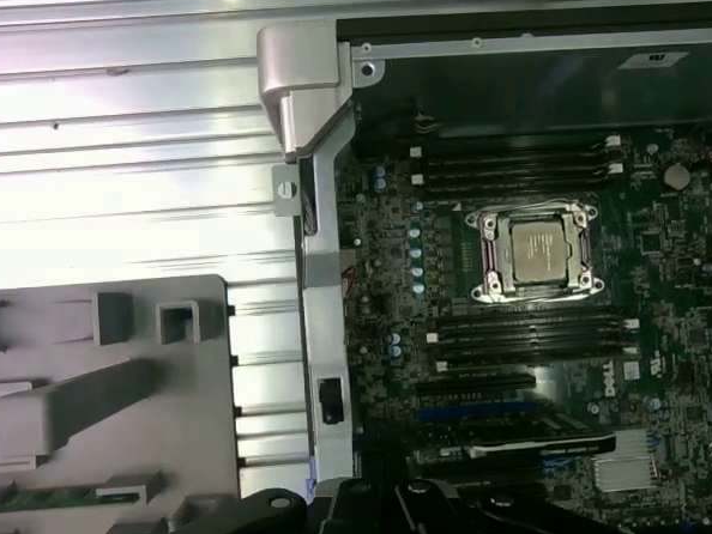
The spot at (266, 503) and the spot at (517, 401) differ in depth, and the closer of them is the spot at (266, 503).
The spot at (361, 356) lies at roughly 350 millimeters from the camera.
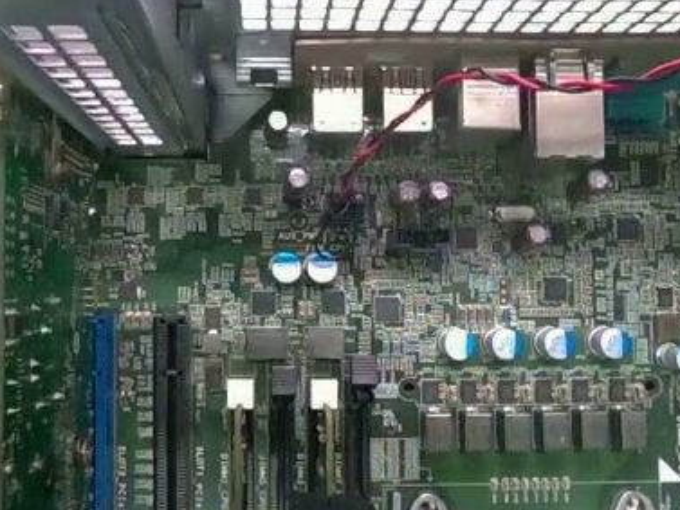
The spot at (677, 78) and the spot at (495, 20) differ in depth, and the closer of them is the spot at (495, 20).
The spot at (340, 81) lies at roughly 178 millimeters from the camera.
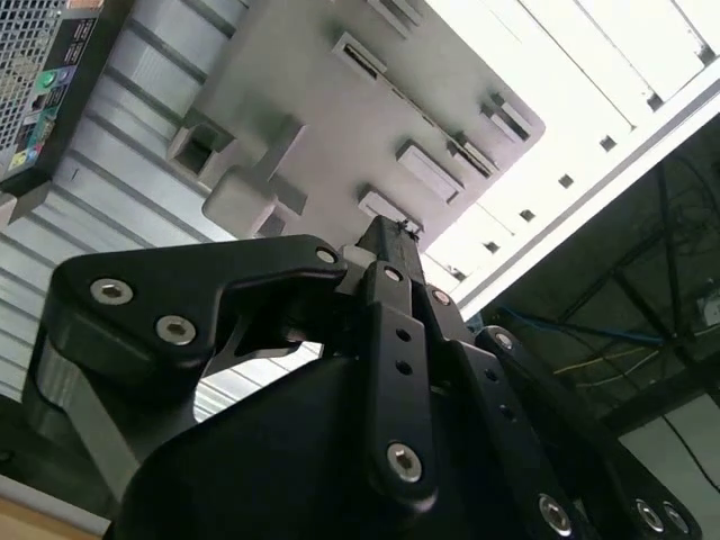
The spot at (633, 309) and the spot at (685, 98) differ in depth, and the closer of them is the spot at (685, 98).
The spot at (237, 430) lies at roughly 64 millimeters from the camera.
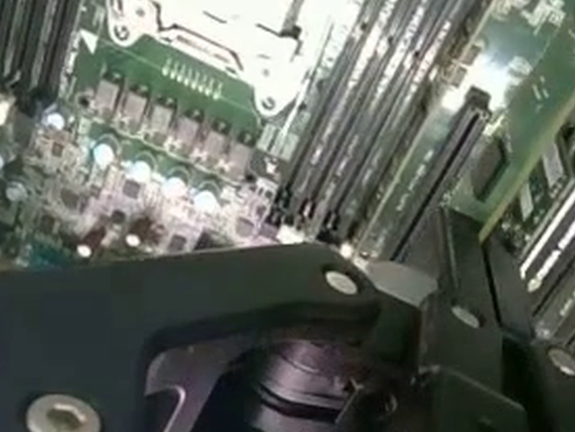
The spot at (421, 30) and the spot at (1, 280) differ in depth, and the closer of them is the spot at (1, 280).
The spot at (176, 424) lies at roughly 97 millimeters from the camera.
